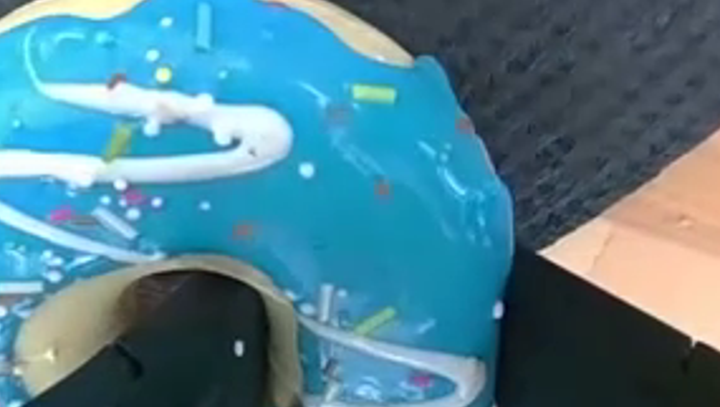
What is the distance between the camera and the blue-iced donut at (x=168, y=226) (inches)? Format: JSON Answer: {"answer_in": 3.1}
Estimate the true distance between the surface at (x=509, y=261) and the blue-iced donut at (x=168, y=226). [inches] Format: JSON Answer: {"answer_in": 1.4}
How far is the surface at (x=180, y=127) located from the surface at (x=54, y=190) (inches)? Format: JSON Answer: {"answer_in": 0.6}
7.5 inches: is the surface at (x=509, y=261) farther than that from the camera? Format: JSON Answer: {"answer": false}
Need depth of the surface at (x=635, y=347) from the camera. [inches] Format: JSON Answer: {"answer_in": 3.1}
Give me the range from the camera to the surface at (x=658, y=357). [inches] Format: JSON Answer: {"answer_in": 3.0}
Distance, the surface at (x=367, y=276) to the surface at (x=658, y=357) (inches)? Format: JSON Answer: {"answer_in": 1.1}
I need to know which of the surface at (x=685, y=21) and the surface at (x=54, y=190) is farther from the camera. Format: JSON Answer: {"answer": "surface at (x=685, y=21)"}
